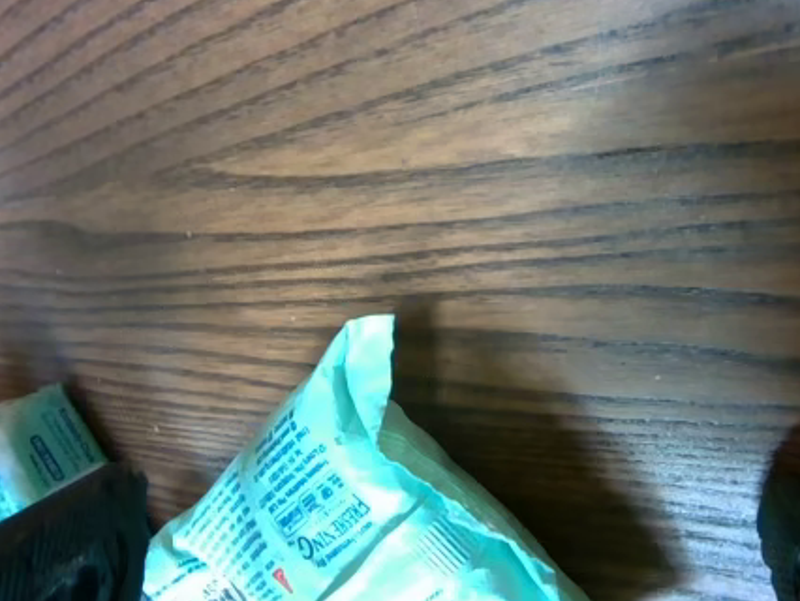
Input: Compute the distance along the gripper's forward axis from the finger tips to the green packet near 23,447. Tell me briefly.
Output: About 0.059 metres along the axis.
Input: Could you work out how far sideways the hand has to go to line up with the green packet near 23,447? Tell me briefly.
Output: Looks like 0.124 metres left.
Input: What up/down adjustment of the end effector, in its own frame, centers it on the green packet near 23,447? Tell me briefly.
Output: It's 0.041 metres down.
